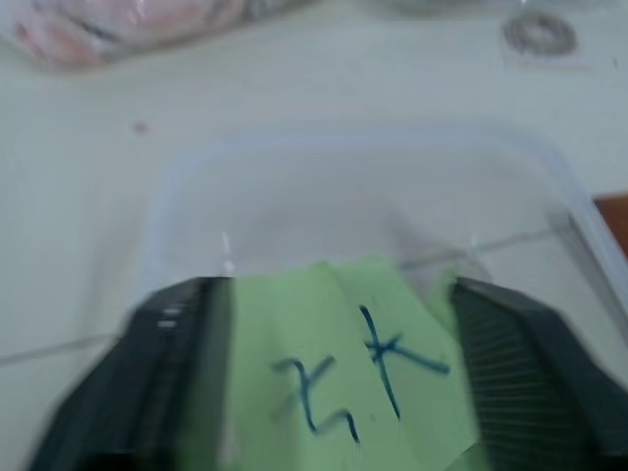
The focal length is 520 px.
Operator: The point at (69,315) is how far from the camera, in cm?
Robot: 19.8 cm.
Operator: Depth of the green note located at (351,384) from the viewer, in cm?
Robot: 16.5 cm.
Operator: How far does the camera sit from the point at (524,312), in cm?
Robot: 7.9 cm.
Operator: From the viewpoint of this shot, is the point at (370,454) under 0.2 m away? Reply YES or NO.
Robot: YES.
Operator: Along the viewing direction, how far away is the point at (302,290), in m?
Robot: 0.189 m.
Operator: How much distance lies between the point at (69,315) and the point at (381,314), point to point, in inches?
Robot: 4.8 in.
